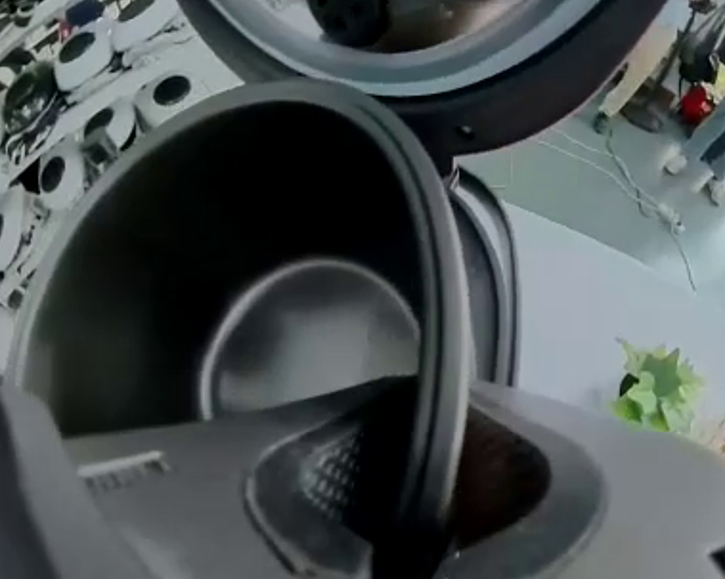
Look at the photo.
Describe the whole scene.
A dark, round metal pot fills much of the view, with its rim between the gripper's jaws and a large round lid-like part above it. Many white, rounded appliances with dark round centres are lined up at the upper left. A green plant is at the right, and people's legs and some cables on the floor are visible at the upper right.
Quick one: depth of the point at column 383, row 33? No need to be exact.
10 centimetres
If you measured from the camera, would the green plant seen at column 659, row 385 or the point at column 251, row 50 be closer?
The point at column 251, row 50
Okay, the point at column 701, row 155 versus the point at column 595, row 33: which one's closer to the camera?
The point at column 595, row 33
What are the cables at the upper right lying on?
The floor
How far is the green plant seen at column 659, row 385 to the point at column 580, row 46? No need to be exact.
28 centimetres
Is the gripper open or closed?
Closed on a rim
